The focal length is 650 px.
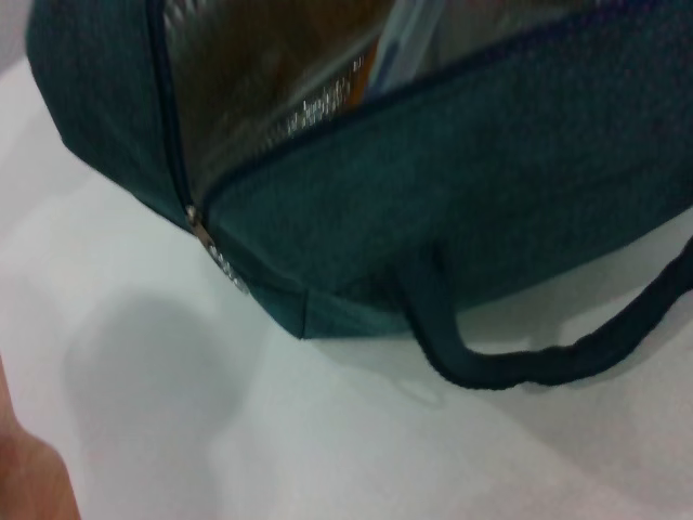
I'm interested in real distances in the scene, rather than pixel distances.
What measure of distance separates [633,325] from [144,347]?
0.904 ft

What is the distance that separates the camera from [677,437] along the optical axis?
0.26m

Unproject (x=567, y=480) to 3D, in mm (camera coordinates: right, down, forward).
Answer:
(88, 90, 271)

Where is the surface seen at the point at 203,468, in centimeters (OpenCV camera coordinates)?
(-7.8, 10.7, 34.3)

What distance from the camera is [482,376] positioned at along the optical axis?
226 millimetres

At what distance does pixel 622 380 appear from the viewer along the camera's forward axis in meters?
0.28

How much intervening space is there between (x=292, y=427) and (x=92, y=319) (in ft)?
0.58

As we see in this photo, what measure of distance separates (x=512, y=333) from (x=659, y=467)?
0.264 ft

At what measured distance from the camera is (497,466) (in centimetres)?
28.4

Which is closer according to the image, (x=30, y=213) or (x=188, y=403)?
(x=188, y=403)

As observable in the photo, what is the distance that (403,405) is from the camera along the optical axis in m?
0.31

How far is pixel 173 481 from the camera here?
0.35 m

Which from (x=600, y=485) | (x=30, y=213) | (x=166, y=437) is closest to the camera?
(x=600, y=485)

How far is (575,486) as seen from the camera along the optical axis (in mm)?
269

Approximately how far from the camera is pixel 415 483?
294mm

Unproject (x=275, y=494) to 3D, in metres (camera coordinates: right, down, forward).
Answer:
(-0.038, 0.112, 0.319)

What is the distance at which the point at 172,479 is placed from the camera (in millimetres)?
347

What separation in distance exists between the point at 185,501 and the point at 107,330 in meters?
0.13

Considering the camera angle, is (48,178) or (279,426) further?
(48,178)

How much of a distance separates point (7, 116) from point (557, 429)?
552mm

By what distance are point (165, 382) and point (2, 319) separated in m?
0.17

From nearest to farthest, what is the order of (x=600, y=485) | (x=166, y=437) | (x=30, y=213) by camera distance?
(x=600, y=485) → (x=166, y=437) → (x=30, y=213)

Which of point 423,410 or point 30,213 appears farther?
point 30,213
